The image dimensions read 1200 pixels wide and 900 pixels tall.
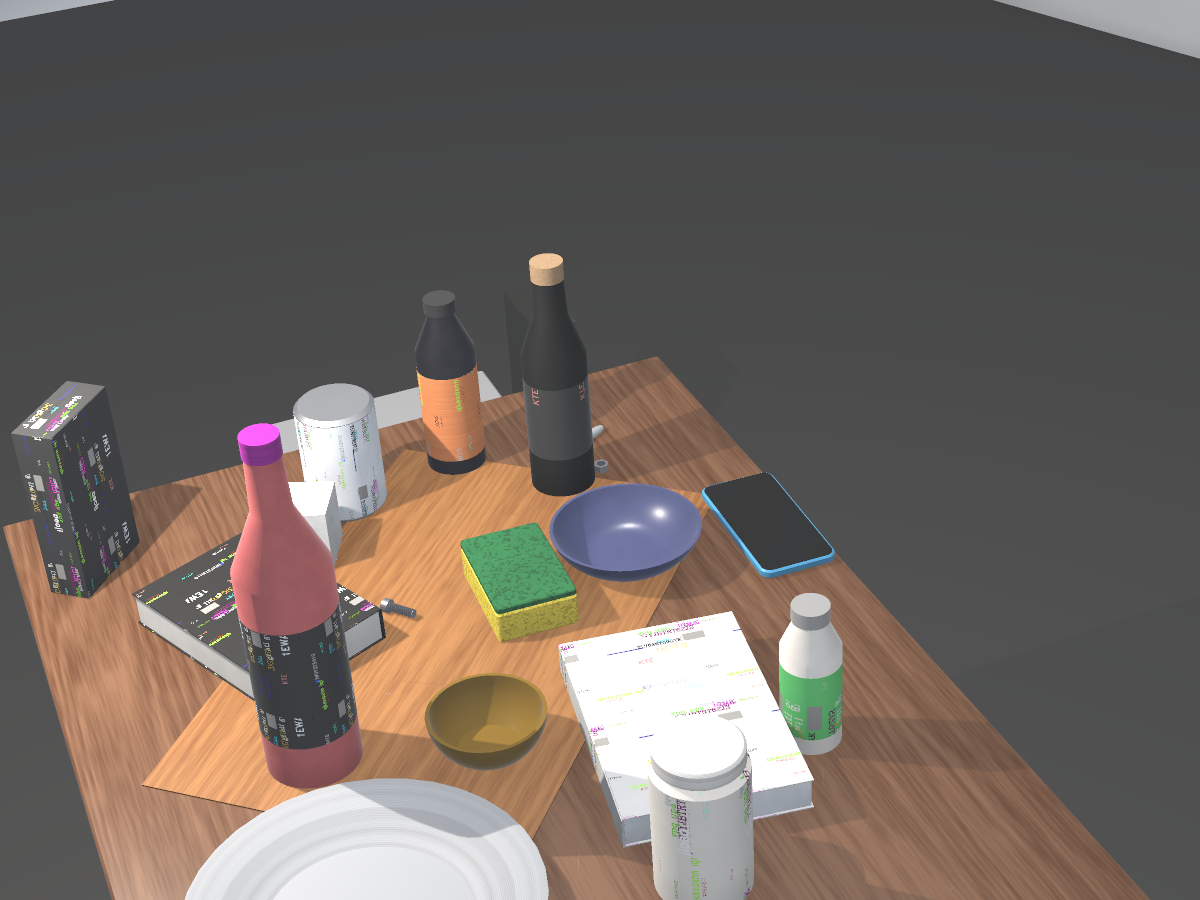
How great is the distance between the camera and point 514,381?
3.16 meters

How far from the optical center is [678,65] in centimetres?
524.1

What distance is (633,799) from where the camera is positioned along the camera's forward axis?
1507 millimetres

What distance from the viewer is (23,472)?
175.0cm

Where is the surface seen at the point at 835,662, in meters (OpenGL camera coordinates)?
(0.178, -0.161, -1.540)

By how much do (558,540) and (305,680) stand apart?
343 mm

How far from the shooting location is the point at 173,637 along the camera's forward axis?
5.699ft

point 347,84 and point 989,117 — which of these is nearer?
point 989,117

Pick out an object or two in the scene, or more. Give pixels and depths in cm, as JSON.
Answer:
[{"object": "bowl", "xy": [486, 720], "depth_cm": 162.5}]

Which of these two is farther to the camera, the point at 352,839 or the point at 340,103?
the point at 340,103

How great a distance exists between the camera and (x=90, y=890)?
2.84 meters

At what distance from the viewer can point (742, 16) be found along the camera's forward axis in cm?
550.4

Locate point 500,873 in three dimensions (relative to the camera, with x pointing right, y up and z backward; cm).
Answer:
(-7.2, -30.6, -147.3)

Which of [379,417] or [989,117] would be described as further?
[989,117]

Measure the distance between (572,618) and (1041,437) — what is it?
211.4 cm

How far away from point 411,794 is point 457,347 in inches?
19.29

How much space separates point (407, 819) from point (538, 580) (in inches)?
10.94

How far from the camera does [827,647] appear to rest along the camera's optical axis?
1533mm
